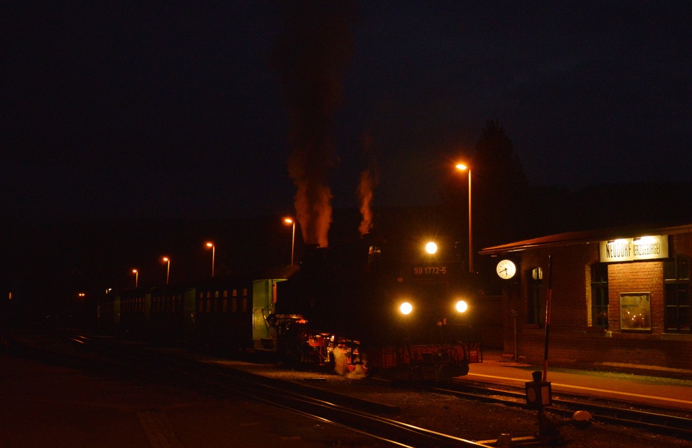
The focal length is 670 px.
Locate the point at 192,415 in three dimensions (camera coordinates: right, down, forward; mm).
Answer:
(-2514, 3147, 11007)

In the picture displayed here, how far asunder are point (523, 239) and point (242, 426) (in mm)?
34844

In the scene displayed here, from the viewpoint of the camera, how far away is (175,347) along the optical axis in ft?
103

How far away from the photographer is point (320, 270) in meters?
17.2

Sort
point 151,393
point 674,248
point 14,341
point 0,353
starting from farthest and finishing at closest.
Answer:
1. point 14,341
2. point 0,353
3. point 674,248
4. point 151,393

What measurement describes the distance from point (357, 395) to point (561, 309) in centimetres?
897

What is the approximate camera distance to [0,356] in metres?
24.5

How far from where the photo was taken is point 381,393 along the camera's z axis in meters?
13.7

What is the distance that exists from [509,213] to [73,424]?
1419 inches

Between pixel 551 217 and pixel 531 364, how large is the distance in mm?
39288

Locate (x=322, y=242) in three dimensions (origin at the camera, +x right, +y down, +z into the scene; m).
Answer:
(-0.81, 0.65, 23.18)

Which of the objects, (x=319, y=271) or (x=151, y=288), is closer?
(x=319, y=271)

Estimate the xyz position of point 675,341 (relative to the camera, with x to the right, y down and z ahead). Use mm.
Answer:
(7969, 2826, 16309)

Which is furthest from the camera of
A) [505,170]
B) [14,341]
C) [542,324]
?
[505,170]

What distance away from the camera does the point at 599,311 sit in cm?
1885

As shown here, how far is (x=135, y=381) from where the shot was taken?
15996 millimetres

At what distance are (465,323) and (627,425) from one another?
17.5 feet

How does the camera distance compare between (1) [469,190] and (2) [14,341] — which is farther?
(2) [14,341]

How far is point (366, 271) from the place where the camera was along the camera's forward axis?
48.5ft

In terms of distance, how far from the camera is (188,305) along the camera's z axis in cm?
3074

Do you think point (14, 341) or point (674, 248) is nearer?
point (674, 248)

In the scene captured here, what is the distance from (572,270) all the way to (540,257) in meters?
1.45

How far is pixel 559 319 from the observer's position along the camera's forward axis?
781 inches
